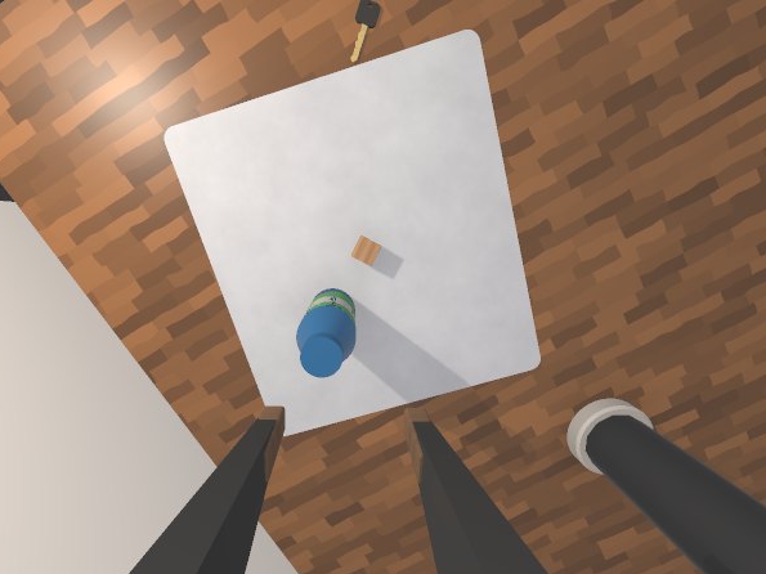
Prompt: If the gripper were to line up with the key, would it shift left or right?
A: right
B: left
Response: A: right

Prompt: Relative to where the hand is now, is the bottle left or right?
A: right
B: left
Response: B: left

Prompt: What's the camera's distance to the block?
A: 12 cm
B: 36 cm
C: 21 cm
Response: B: 36 cm

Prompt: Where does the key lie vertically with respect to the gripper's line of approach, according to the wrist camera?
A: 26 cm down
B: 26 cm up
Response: B: 26 cm up

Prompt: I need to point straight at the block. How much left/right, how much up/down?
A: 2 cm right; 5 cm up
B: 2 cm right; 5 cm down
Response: A: 2 cm right; 5 cm up

